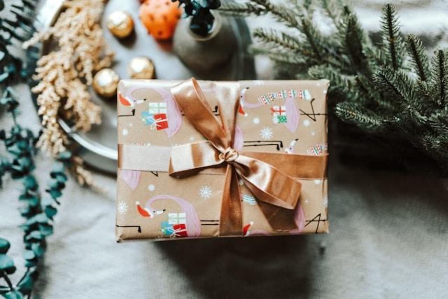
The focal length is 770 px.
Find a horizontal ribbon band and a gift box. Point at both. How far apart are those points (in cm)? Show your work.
Horizontal ribbon band: pixel (271, 158), depth ≈ 73.2 cm
Gift box: pixel (222, 158), depth ≈ 72.3 cm
Difference in the image plane ≈ 4.7 cm
Depth difference = 73.2 − 72.3 = 0.9 cm
Straight-line distance = √(difference in the image plane² + depth difference²) = √(4.7² + 0.9²) = 4.8 cm
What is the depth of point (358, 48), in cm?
77.3
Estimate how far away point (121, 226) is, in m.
0.731
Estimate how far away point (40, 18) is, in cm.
84.5
